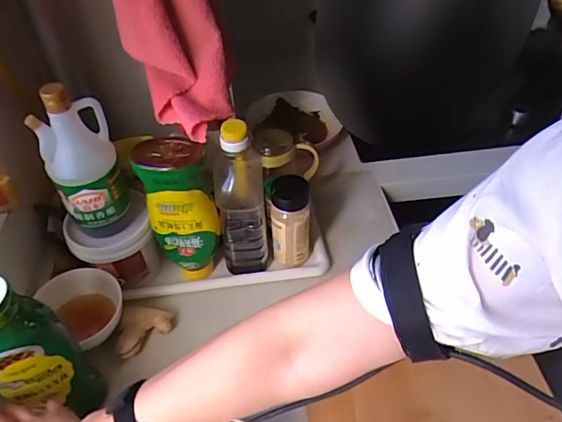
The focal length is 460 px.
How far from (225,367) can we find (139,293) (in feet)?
1.34

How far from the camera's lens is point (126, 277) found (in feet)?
2.30

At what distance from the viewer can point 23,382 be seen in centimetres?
49.2

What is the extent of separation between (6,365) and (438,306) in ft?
1.42

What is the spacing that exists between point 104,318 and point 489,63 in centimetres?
97.4

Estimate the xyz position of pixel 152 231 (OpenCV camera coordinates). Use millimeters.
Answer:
(-188, 30, 666)

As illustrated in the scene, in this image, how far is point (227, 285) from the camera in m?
0.72

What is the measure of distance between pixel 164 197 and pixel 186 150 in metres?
0.07

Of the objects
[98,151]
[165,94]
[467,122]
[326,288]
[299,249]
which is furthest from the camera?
[467,122]

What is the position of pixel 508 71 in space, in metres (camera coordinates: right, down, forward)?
(0.542, -0.333, 1.148)

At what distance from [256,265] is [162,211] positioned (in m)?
0.18

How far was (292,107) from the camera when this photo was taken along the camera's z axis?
1.10 meters

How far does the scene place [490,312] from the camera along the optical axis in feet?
0.82

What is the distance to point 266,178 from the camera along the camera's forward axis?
0.77 metres

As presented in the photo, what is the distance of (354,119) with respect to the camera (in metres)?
0.99

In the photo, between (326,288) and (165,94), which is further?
(165,94)

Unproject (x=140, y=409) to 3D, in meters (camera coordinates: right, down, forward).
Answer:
(-0.112, 0.158, 0.363)

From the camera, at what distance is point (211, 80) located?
0.64 metres

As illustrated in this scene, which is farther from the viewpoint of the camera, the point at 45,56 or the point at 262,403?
the point at 45,56

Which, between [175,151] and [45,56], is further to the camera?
[45,56]

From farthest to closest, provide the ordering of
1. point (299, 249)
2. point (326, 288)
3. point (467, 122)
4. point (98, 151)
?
point (467, 122)
point (299, 249)
point (98, 151)
point (326, 288)

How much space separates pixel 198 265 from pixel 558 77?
910 mm

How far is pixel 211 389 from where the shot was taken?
34.4 centimetres
